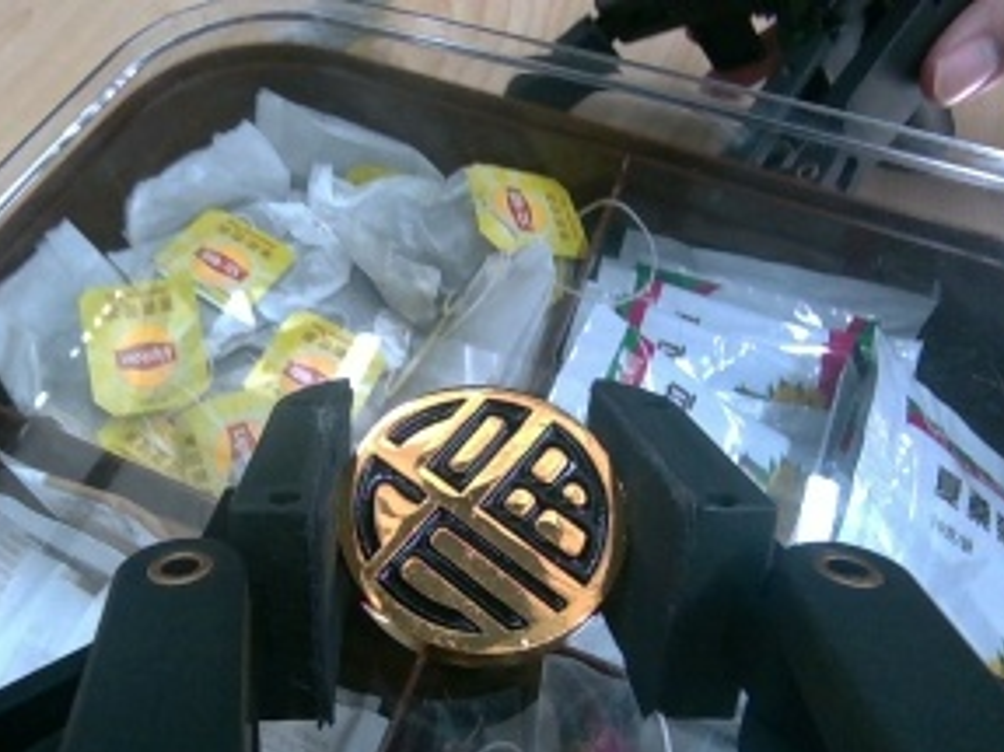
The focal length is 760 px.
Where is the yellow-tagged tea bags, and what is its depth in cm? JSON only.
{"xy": [183, 344], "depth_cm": 18.3}
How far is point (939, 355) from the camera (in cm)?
18.6
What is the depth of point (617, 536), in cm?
8.7
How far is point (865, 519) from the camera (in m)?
0.141
